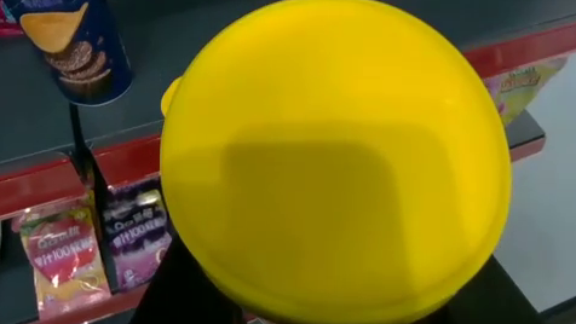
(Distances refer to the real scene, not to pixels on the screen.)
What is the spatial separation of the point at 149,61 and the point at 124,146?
0.09 meters

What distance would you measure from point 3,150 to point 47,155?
0.04 m

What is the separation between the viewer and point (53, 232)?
659mm

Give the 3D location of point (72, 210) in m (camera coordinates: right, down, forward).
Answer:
(-0.368, 0.084, 0.674)

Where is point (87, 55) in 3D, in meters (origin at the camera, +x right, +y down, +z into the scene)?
(-0.151, -0.081, 0.300)

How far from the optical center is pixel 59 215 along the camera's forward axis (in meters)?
0.67

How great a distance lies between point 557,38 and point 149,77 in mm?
456

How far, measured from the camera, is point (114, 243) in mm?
685

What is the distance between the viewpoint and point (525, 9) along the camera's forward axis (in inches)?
18.24

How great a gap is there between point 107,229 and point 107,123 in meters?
0.43

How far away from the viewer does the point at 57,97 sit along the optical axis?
13.92 inches

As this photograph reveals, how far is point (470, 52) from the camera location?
416mm

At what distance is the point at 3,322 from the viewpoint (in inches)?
24.43

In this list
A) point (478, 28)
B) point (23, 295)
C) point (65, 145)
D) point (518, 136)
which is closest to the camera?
point (65, 145)

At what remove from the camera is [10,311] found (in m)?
0.63

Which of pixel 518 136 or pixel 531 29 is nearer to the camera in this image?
pixel 531 29

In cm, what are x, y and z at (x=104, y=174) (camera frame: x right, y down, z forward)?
(-15.5, 1.1, 33.5)

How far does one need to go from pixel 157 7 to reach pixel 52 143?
178 millimetres

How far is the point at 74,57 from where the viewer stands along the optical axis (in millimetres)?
297

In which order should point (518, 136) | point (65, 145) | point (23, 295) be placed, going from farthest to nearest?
point (518, 136)
point (23, 295)
point (65, 145)

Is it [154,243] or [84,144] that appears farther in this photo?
[154,243]

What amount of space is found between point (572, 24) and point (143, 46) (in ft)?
1.57

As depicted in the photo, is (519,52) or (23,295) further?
(23,295)
